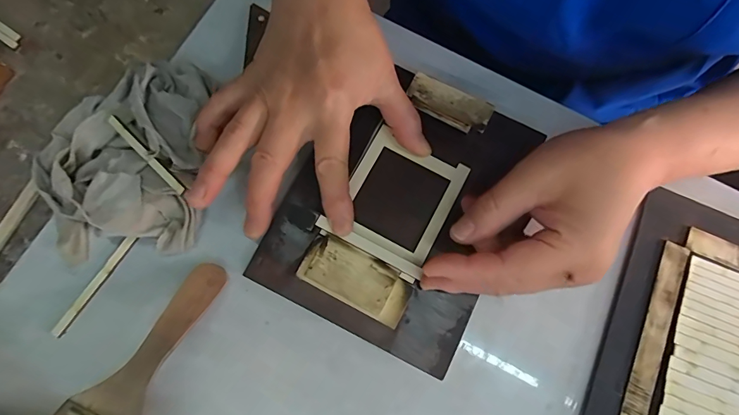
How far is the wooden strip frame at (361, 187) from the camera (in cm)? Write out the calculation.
Endpoints: (460, 163), (402, 277)
True span ≈ 8.9 cm
Span in pixels = √((460 - 402)² + (277 - 163)²) = 128 px
Focal length ≈ 410 px
Depth = focal length × true span / span in pixels = 410 × 8.9 / 128 = 28.5 cm
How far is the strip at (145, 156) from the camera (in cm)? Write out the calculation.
Endpoints: (109, 117), (183, 192)
True span ≈ 7.2 cm
Span in pixels = √((183 - 109)² + (192 - 117)²) = 105 px
Depth = focal length × true span / span in pixels = 410 × 7.2 / 105 = 28.1 cm
